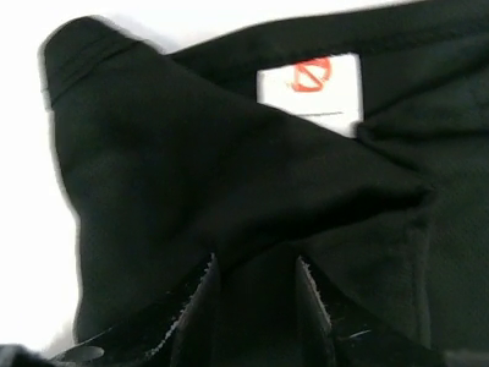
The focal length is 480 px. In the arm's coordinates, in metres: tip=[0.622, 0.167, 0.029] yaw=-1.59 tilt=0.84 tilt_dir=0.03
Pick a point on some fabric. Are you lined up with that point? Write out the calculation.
Fabric: pixel (481, 212)
Where the gripper would land, going straight down: (258, 263)
Gap right in the image ~ 0.067 m
Gap up in the image ~ 0.016 m
Image right, in the arm's axes = (cos(yaw), sin(yaw)) = (cos(-1.59), sin(-1.59)) = (-0.019, -1.000)
Image up, in the arm's axes = (-sin(yaw), cos(yaw)) = (1.000, -0.019)
Move = gap right * image right + gap up * image up = 0.067 * (-0.019, -1.000) + 0.016 * (1.000, -0.019) = (0.015, -0.067) m
New position = tip + move = (0.622, 0.167) + (0.015, -0.067) = (0.637, 0.100) m
Distance to move = sqrt(0.015**2 + (-0.067)**2) = 0.069 m
Lined up (within 0.02 m)? 0.069 >= 0.02, so no
